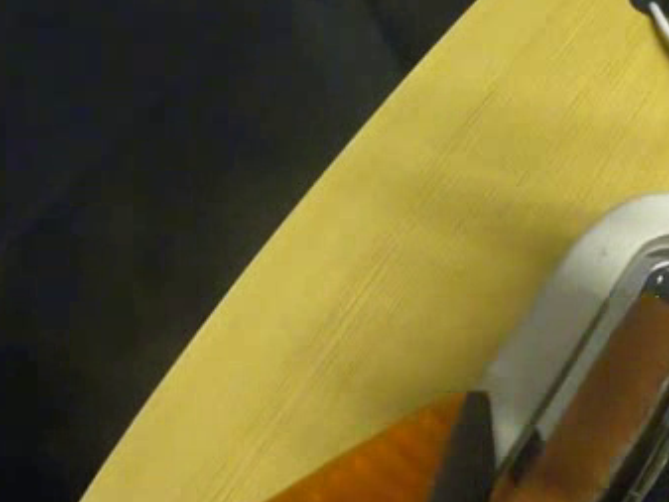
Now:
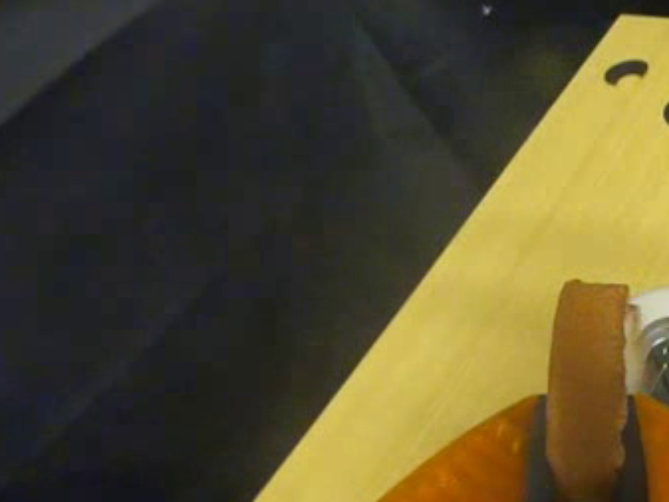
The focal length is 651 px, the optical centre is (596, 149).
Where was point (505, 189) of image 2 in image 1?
[437, 66]
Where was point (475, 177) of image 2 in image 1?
[396, 59]
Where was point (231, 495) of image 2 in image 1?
[113, 404]
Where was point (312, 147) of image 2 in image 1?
[224, 12]
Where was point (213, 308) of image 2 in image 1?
[100, 190]
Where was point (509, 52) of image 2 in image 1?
out of view
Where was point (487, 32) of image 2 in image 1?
out of view
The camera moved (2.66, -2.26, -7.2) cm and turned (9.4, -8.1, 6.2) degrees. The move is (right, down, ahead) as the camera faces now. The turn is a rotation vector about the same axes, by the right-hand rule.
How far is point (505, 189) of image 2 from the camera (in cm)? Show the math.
Match in image 1: (437, 66)
Lens distortion: too large to triangulate
Depth by eye: about 58.0 cm
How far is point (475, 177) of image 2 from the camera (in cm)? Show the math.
Match in image 1: (396, 59)
Lens distortion: too large to triangulate
Depth by eye: about 98.2 cm
